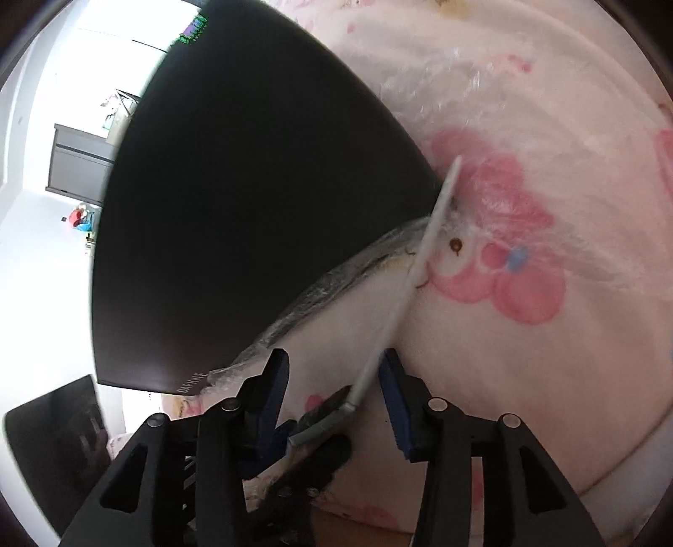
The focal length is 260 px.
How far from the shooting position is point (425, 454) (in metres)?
0.05
